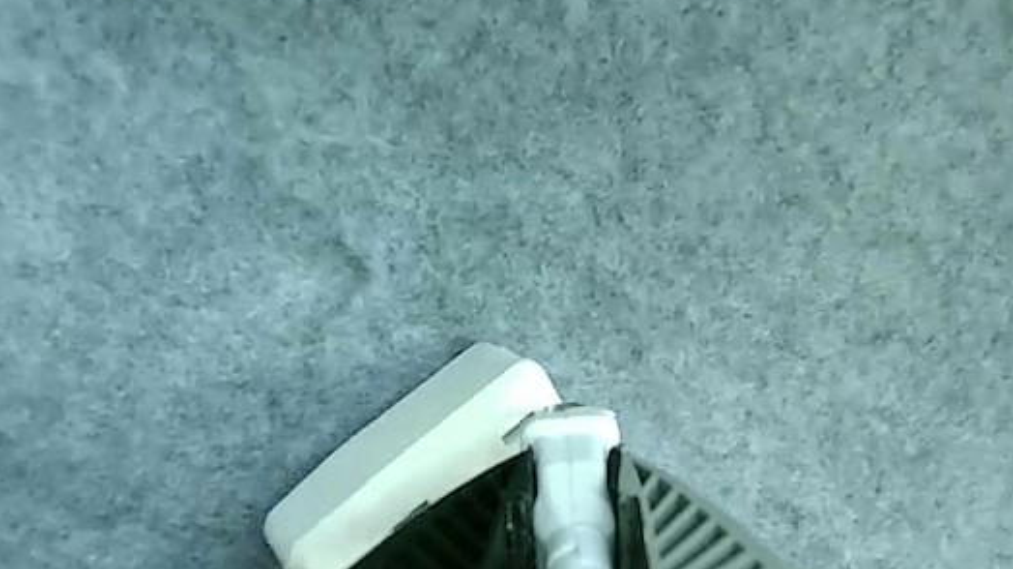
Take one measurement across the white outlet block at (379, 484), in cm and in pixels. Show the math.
Real size ≈ 4.9 cm
Edge pixels: (279, 560), (539, 365)
Size in the image = √((539 − 279)² + (560 − 365)²) = 325 px
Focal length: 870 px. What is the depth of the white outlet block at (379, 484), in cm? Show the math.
Depth = focal length × real size ÷ size in the image = 870 × 4.9 ÷ 325 = 13.1 cm
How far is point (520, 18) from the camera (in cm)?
13.3
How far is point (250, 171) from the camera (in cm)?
12.8
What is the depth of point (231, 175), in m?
0.127
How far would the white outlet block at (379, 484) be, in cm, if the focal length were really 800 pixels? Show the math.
Depth = focal length × real size ÷ size in the image = 800 × 4.9 ÷ 325 = 12.1 cm
